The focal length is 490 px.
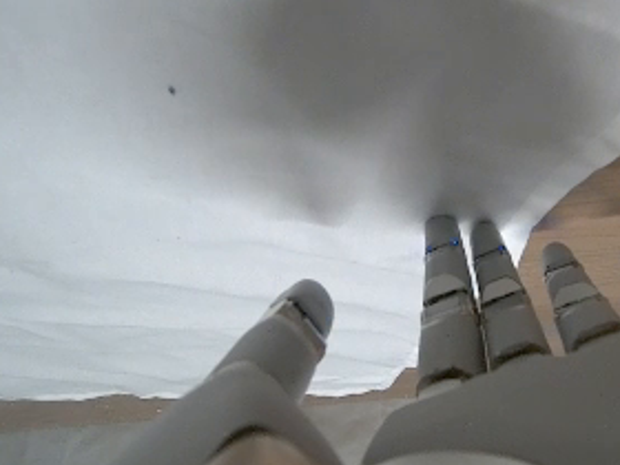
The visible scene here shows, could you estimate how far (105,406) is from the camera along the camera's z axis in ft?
1.958

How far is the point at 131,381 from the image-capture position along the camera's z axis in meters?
0.465

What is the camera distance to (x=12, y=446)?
2.595 feet

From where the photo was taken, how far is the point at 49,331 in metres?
0.346

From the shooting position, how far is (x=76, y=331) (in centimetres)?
34.4

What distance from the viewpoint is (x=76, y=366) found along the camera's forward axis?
419mm
